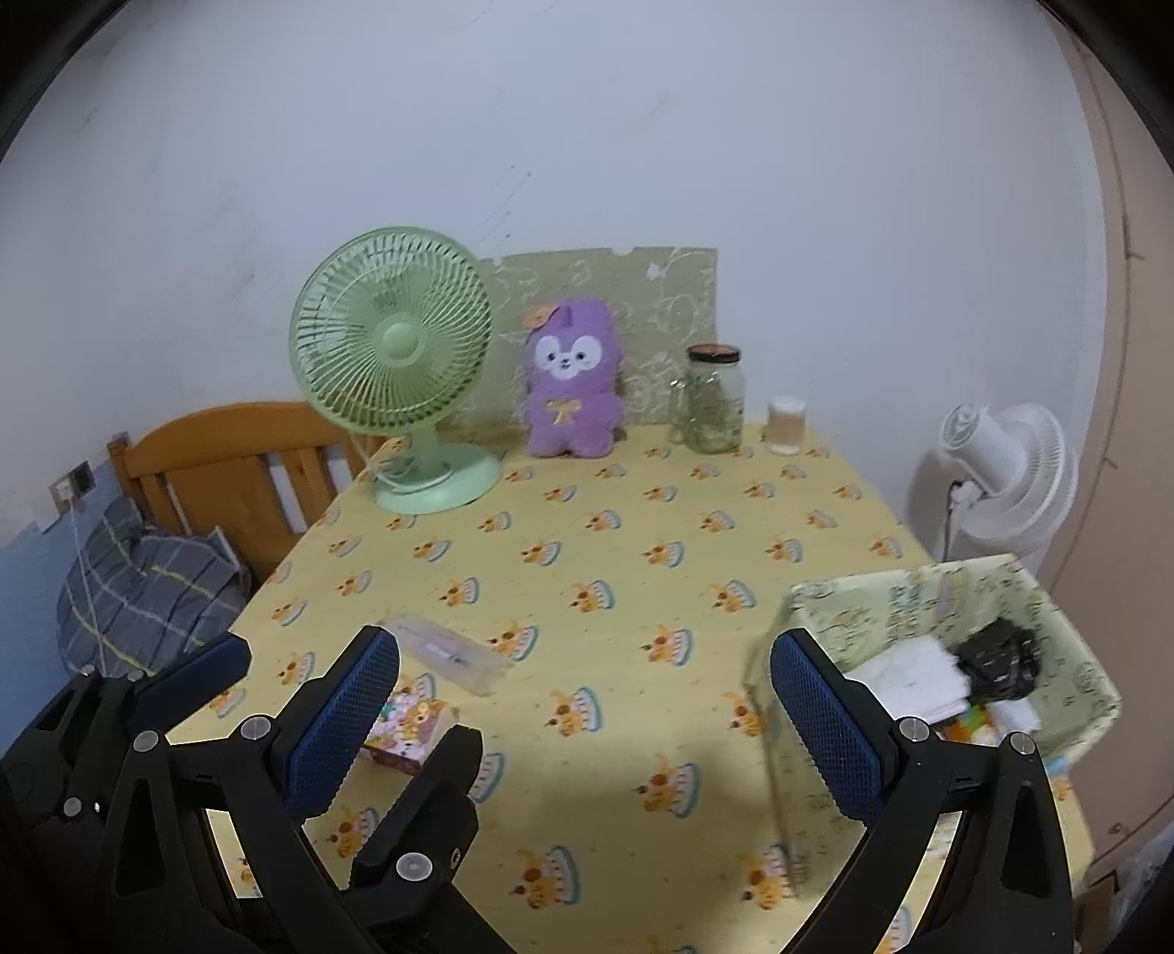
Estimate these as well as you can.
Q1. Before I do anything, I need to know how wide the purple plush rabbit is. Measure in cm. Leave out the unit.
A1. 12.0

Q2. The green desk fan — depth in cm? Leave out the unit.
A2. 36.9

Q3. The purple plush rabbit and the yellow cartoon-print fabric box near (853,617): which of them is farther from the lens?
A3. purple plush rabbit

